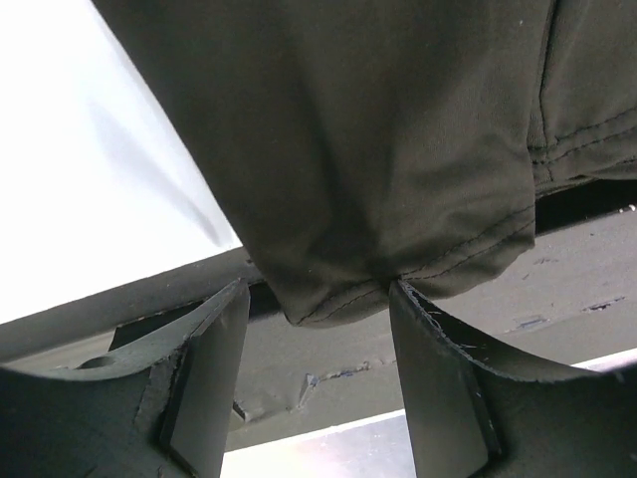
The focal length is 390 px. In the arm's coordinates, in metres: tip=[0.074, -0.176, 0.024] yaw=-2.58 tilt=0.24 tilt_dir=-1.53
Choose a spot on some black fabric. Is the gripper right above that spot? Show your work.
Black fabric: at (374, 141)
Where the gripper would land: (315, 281)
Error right in the image ≈ 0.022 m
Error up in the image ≈ 0.052 m
Image right, in the arm's axes = (cos(yaw), sin(yaw)) = (cos(-2.58), sin(-2.58)) = (-0.846, -0.533)
Image up, in the arm's axes = (-sin(yaw), cos(yaw)) = (0.533, -0.846)
Move = error right × image right + error up × image up = 0.022 × (-0.846, -0.533) + 0.052 × (0.533, -0.846) = (0.009, -0.056) m
New position = tip + move = (0.074, -0.176) + (0.009, -0.056) = (0.083, -0.232) m
Distance to move = √(0.009² + (-0.056)²) = 0.057 m
Lined up (within 0.02 m)? 0.057 ≥ 0.02, so no
